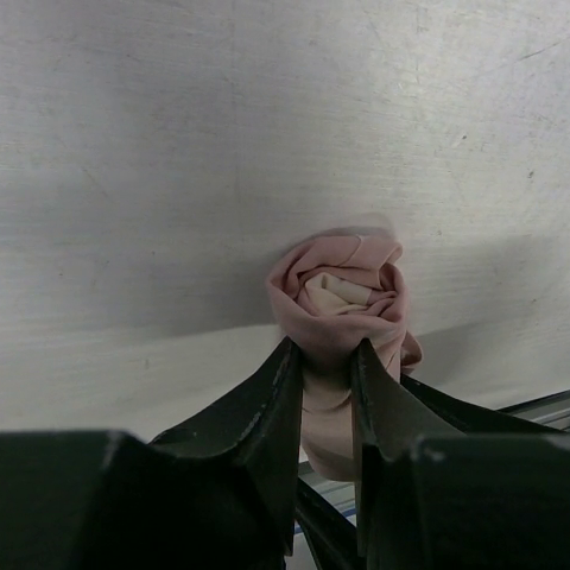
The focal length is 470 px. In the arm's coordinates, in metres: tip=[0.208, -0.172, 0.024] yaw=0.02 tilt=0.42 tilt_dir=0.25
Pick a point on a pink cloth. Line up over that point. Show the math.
Pink cloth: at (373, 315)
Where the gripper would land: (329, 344)
Gap right in the picture ≈ 0.012 m
Gap up in the picture ≈ 0.015 m
Picture right, in the arm's axes = (cos(yaw), sin(yaw)) = (cos(0.02), sin(0.02)) = (1.000, 0.020)
Picture up, in the arm's axes = (-sin(yaw), cos(yaw)) = (-0.020, 1.000)
Move = gap right · picture right + gap up · picture up = 0.012 · (1.000, 0.020) + 0.015 · (-0.020, 1.000) = (0.012, 0.015) m
Target = tip + move = (0.208, -0.172) + (0.012, 0.015) = (0.220, -0.157) m
Length of the move = √(0.012² + 0.015²) = 0.019 m
Lined up before moving (within 0.02 m)? 0.019 < 0.02, so yes
